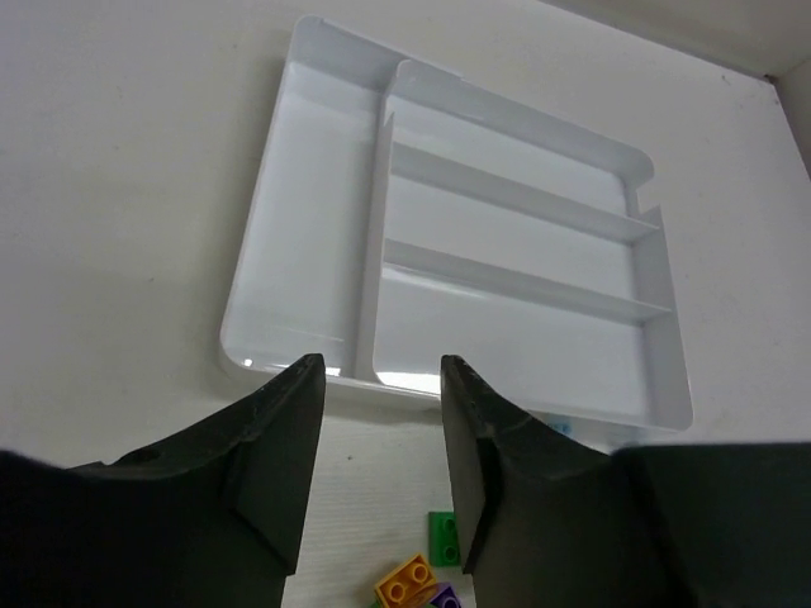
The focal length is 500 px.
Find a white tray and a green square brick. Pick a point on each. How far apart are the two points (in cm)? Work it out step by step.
White tray: pixel (435, 218), depth ≈ 38.8 cm
Green square brick: pixel (444, 541), depth ≈ 30.7 cm
Difference in the image plane ≈ 21.6 cm
Depth difference = 38.8 - 30.7 = 8.1 cm
Distance = √(difference in the image plane² + depth difference²) = √(21.6² + 8.1²) = 23.1 cm
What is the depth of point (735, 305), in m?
0.501
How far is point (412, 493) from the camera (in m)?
0.315
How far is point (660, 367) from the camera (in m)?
0.413
